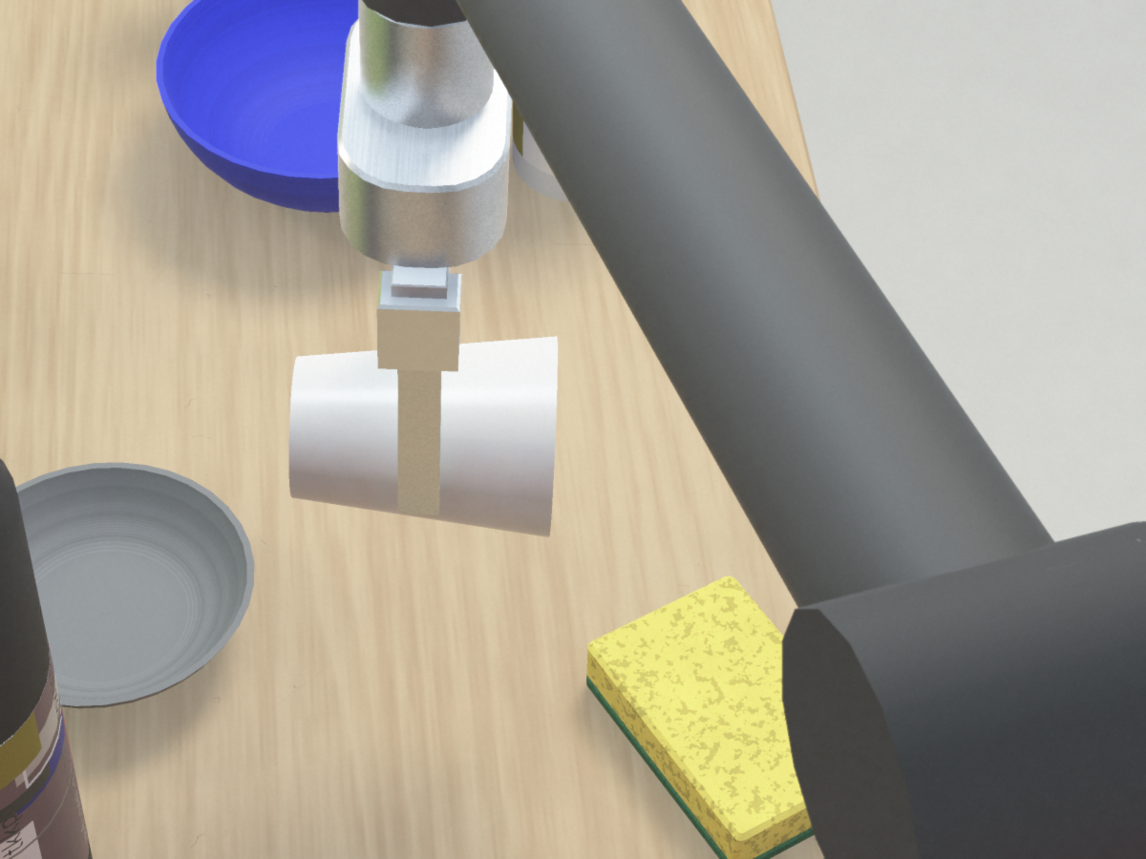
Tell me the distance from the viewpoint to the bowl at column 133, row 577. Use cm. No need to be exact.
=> 110
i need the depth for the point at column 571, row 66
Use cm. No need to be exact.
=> 60
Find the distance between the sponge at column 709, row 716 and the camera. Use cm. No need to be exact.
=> 103
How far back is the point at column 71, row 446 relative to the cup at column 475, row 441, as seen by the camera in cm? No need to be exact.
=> 22
